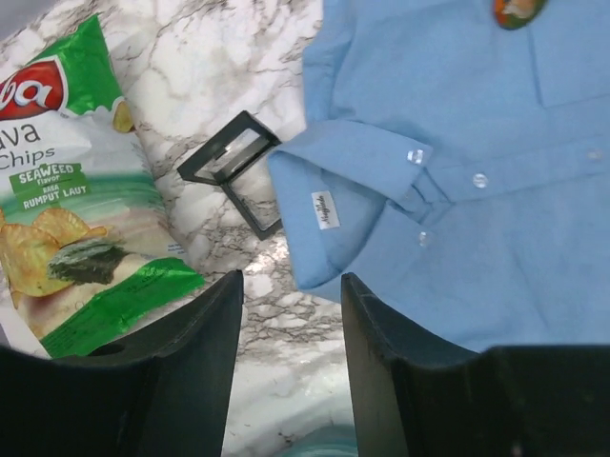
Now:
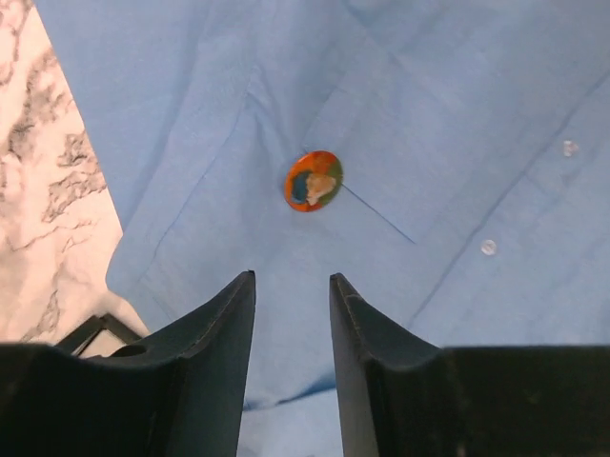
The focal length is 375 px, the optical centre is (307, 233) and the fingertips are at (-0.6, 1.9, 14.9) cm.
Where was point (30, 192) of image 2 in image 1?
[282, 37]
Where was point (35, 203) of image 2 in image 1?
[282, 45]
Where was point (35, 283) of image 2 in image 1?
[248, 100]
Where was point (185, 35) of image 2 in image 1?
out of view
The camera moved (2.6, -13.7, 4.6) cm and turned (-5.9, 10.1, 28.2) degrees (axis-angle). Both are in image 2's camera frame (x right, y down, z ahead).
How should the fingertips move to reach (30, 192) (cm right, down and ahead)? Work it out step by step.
In image 1: (282, 37)
Lens distortion: small
With the camera's turn undone = (282, 37) rotated by (5.9, -10.1, -28.2) degrees = (102, 31)
Shift in y = 31 - 192 = -161 px
Pixels from centre = 31 - 233 = -202 px
Depth = (focal length × move down - pixels from centre × move ahead) / shift = (375 × (-13.7) - (-202) × 4.6) / (-161) = (-5137.5 - (-929.2)) / (-161) = -4208.3 / (-161) = 26.1 cm
Right of the camera ≈ -19.6 cm
Down from the camera ≈ -2.9 cm
From the fingertips = (right, down, depth) - fingertips = (-19.6, -2.9, 26.1) - (-0.6, 1.9, 14.9) = (-19.0, -4.8, 11.2) cm
If I closed now, would that point be between the fingertips? no
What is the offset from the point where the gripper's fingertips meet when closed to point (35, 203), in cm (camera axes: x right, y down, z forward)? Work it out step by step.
In image 1: (282, 45)
Lens distortion: small
With the camera's turn undone = (282, 45) rotated by (5.9, -10.1, -28.2) degrees = (106, 40)
Shift in y = 40 - 203 = -163 px
Pixels from centre = 40 - 233 = -193 px
Depth = (focal length × move down - pixels from centre × move ahead) / shift = (375 × (-13.7) - (-193) × 4.6) / (-163) = (-5137.5 - (-887.8)) / (-163) = -4249.7 / (-163) = 26.1 cm
Right of the camera ≈ -19.2 cm
Down from the camera ≈ -2.1 cm
From the fingertips = (right, down, depth) - fingertips = (-19.2, -2.1, 26.1) - (-0.6, 1.9, 14.9) = (-18.6, -4.0, 11.2) cm
If I closed now, would that point be between the fingertips? no
